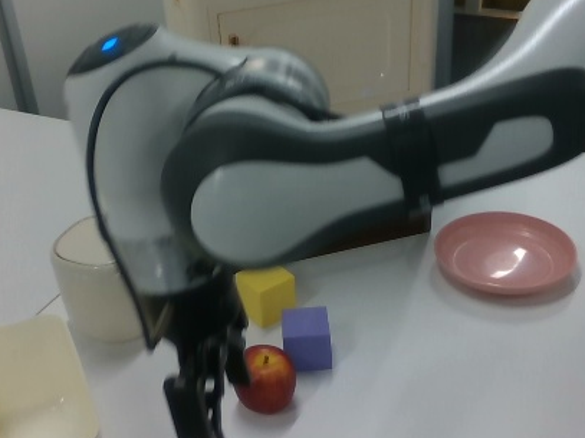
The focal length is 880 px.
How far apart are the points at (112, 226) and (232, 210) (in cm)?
15.9
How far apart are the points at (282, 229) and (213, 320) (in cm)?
18.5
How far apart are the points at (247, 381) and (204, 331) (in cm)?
14.3
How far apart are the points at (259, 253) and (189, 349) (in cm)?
18.8
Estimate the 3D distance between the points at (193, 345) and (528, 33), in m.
0.333
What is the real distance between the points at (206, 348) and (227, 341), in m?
0.053
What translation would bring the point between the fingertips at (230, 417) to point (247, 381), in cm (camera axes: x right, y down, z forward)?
1.5, -2.5, 3.1
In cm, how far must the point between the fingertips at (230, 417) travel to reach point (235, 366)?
4.7
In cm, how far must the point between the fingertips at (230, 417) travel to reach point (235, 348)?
6.0
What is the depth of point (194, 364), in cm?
68.2
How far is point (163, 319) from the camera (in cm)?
66.8
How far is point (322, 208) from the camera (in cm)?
50.4
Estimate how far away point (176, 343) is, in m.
0.678
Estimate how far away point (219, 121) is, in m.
0.513
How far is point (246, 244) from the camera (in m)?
0.509
